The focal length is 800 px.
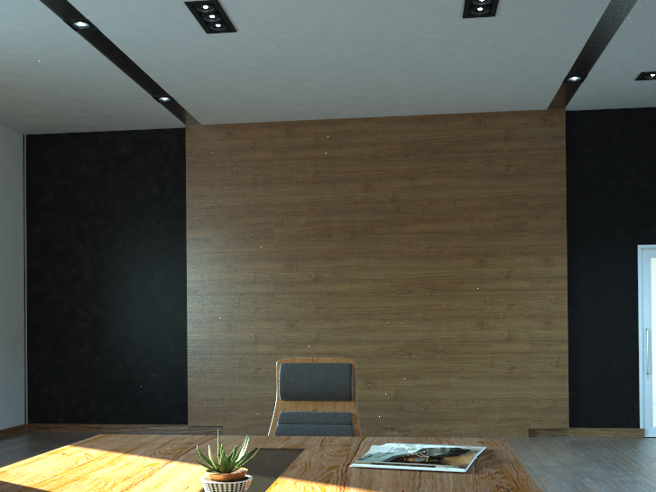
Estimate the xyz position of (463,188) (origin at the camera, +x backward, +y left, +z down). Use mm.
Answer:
(-9318, -1552, -655)

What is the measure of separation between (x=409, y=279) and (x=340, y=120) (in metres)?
2.03

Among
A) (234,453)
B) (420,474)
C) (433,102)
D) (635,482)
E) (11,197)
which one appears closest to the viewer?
(234,453)

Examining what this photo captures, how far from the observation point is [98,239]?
9.87 meters

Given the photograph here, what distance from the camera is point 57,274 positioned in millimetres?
9881

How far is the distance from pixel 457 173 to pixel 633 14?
3.09 m

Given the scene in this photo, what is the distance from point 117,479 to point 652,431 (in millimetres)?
7874

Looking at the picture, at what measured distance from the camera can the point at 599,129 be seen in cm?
931

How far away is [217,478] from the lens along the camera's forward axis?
7.06ft

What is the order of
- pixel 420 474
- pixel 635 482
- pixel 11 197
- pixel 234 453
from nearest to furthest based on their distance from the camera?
1. pixel 234 453
2. pixel 420 474
3. pixel 635 482
4. pixel 11 197

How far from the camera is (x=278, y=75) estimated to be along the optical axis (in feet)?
26.0

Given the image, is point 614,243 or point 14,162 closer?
point 614,243

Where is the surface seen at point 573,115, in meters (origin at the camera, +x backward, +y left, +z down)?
(-9.36, -2.80, -1.48)

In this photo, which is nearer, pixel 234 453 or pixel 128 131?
pixel 234 453

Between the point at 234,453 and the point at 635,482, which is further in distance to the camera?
the point at 635,482

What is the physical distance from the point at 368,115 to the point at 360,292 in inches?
80.4

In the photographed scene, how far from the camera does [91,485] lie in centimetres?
237

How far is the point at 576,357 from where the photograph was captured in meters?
9.08

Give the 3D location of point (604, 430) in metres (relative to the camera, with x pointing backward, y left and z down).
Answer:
(-8.94, -3.12, 2.07)

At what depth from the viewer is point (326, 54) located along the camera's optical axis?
7360 millimetres

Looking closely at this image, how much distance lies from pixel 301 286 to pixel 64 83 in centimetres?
339

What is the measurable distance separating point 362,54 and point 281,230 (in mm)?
2765

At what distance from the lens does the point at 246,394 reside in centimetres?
936
